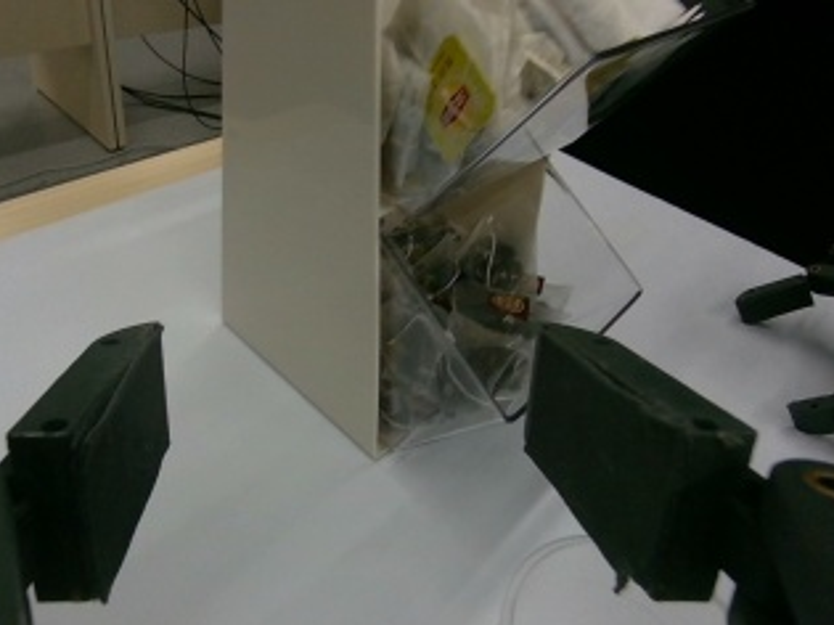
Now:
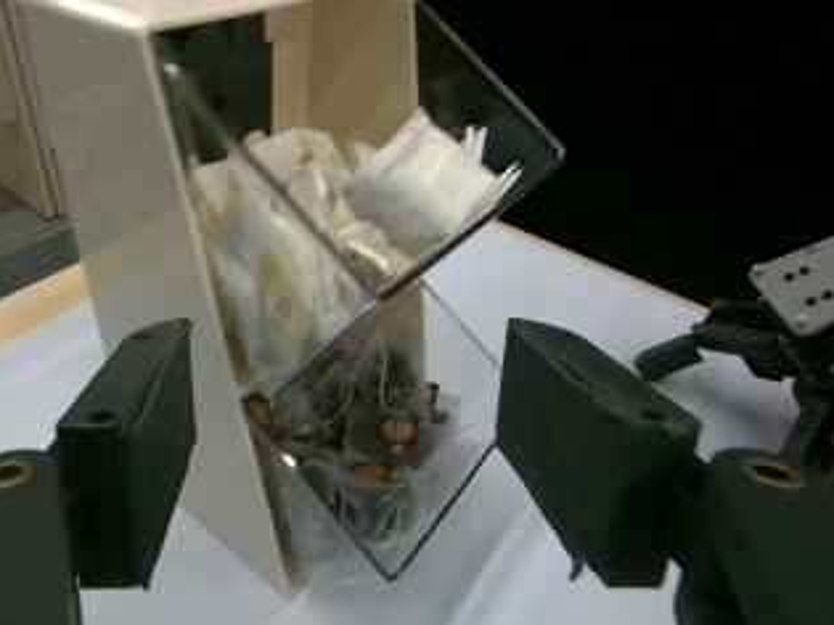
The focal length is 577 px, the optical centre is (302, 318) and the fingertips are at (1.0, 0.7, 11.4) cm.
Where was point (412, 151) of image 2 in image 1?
out of view
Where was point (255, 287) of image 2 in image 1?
[428, 82]
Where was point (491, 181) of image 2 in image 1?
[679, 11]
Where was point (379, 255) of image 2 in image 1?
[553, 68]
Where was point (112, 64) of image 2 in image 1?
out of view
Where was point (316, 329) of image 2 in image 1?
[492, 123]
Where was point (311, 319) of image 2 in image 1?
[490, 108]
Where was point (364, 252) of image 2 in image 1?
[538, 63]
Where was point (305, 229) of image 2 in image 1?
[497, 16]
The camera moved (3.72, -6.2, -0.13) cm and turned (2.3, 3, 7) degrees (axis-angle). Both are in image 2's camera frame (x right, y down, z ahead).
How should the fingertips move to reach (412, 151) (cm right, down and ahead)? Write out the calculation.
Same point in image 1: out of view, so can't triangulate
Depth ≈ 19.9 cm
Right of the camera = (x - centre x) × depth / focal length = (412 - 302) × 19.9 / 577 = 3.8 cm
Down from the camera = (y - centre y) × depth / focal length = (151 - 318) × 19.9 / 577 = -5.8 cm
Offset = (right, down, depth) - fingertips = (3.8, -5.8, 19.9) - (1.0, 0.7, 11.4) = (2.8, -6.5, 8.5) cm
Between the fingers? no
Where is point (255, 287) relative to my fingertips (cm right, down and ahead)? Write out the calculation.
Same point in image 1: (428, 82)
Lens distortion: small
With the camera's turn undone = (428, 82) rotated by (-2.3, -3, -7) degrees = (368, 99)
Disparity in y = 99 - 287 = -188 px
Pixels from centre = 99 - 318 = -219 px
Depth = (focal length × move down - pixels from centre × move ahead) / disparity = (577 × (-6.2) - (-219) × (-0.13)) / (-188) = (-3577.4 - 28.47) / (-188) = -3605.87 / (-188) = 19.2 cm
Right of the camera = (x - centre x) × depth / focal length = (255 - 302) × 19.2 / 577 = -1.6 cm
Down from the camera = (y - centre y) × depth / focal length = (287 - 318) × 19.2 / 577 = -1.0 cm
Offset = (right, down, depth) - fingertips = (-1.6, -1.0, 19.2) - (1.0, 0.7, 11.4) = (-2.6, -1.7, 7.8) cm
Between the fingers? no
